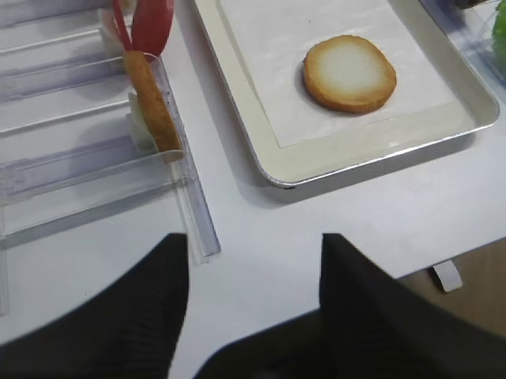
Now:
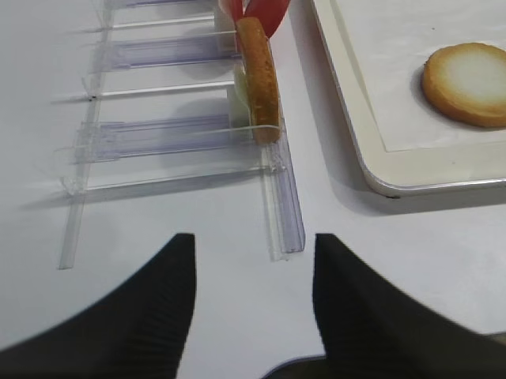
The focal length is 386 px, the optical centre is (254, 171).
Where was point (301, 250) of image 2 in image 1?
[219, 251]
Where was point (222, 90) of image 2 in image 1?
[123, 109]
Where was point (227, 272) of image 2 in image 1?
hidden
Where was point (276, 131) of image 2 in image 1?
[179, 153]
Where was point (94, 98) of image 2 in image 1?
out of view
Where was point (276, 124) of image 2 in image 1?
[178, 147]
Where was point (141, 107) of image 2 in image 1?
[43, 140]
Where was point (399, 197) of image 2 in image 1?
[295, 187]
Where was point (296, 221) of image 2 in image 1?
[211, 226]
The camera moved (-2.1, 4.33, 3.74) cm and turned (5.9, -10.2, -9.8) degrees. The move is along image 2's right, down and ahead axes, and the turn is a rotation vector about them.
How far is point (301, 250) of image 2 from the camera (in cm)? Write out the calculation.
Match in image 1: (219, 251)
Lens distortion: small
Without the rotation = (219, 251) rotated by (-5.9, 10.2, 9.8) degrees = (271, 292)
Parallax in y = 292 - 250 = 42 px
Pixels from centre = 292 - 171 = 121 px
Depth = (focal length * move down - pixels from centre * move ahead) / parallax = (386 * 4.33 - 121 * 3.74) / 42 = (1671.38 - 452.54) / 42 = 1218.84 / 42 = 29.0 cm
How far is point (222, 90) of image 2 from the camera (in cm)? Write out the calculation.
Match in image 1: (123, 109)
Lens distortion: small
Without the rotation = (123, 109) rotated by (-5.9, 10.2, 9.8) degrees = (205, 136)
Parallax in y = 136 - 90 = 46 px
Pixels from centre = 136 - 171 = -35 px
Depth = (focal length * move down - pixels from centre * move ahead) / parallax = (386 * 4.33 - (-35) * 3.74) / 46 = (1671.38 - (-130.9)) / 46 = 1802.28 / 46 = 39.2 cm
